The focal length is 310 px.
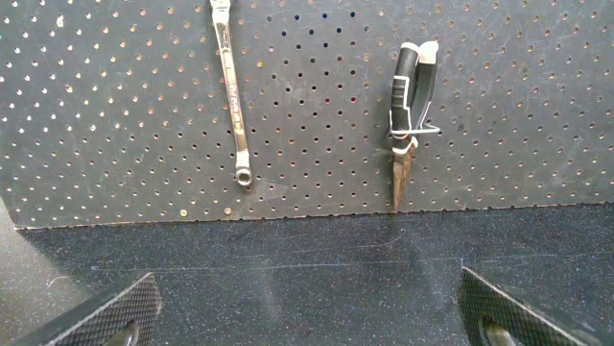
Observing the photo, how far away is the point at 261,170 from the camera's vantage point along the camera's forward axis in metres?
0.341

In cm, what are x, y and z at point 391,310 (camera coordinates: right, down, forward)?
(7.4, 11.1, 25.1)

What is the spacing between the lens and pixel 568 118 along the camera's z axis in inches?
12.42

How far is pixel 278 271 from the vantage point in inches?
11.58

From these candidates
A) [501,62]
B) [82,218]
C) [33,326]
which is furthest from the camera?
[82,218]

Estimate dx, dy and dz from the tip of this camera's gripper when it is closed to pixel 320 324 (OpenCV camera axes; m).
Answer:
(0.016, 0.083, 0.149)

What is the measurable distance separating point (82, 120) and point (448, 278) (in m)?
0.392

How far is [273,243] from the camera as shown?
32.7 cm

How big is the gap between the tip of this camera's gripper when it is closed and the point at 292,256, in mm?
219

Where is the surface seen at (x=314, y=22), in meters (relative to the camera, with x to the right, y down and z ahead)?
(0.013, -0.140, 0.287)

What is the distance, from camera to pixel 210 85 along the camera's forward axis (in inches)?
12.15

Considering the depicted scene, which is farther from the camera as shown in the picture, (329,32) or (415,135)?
(415,135)

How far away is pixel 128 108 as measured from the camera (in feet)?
1.041

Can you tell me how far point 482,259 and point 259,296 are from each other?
8.20 inches

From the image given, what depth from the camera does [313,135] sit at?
1.069ft

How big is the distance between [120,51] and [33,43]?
8.3cm

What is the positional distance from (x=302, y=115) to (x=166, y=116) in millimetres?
141

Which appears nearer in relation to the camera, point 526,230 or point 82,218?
point 526,230

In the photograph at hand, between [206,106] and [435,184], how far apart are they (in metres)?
0.259

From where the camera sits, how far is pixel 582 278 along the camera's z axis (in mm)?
265

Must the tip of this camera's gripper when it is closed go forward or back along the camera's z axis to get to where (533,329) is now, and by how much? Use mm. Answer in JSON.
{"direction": "back", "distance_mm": 32}

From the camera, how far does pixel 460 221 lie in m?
0.337

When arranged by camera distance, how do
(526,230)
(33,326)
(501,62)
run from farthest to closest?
(526,230)
(501,62)
(33,326)

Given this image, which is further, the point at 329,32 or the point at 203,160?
the point at 203,160

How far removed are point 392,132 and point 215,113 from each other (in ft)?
0.583

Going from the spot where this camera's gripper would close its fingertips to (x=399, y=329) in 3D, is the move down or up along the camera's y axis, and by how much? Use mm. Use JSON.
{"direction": "down", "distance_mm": 83}

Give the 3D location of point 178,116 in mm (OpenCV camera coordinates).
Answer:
(-125, -59, 320)
